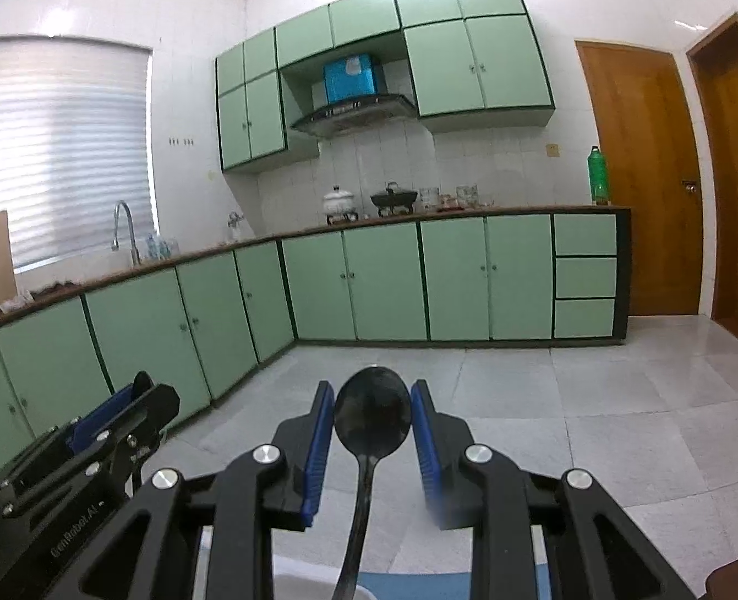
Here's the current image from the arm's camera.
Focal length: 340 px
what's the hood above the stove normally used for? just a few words sucking up cooking smoke and steam
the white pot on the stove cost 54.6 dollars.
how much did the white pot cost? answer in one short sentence the white pot cost 54.6 dollars.
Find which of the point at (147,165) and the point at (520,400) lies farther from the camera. point at (147,165)
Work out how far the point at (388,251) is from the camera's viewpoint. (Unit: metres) 1.9
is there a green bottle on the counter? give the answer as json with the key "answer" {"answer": "yes"}
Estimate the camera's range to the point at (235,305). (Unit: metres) 1.8
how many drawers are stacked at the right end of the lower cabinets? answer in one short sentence there are three drawers stacked there.
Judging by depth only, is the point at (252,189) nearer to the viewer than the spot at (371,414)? no
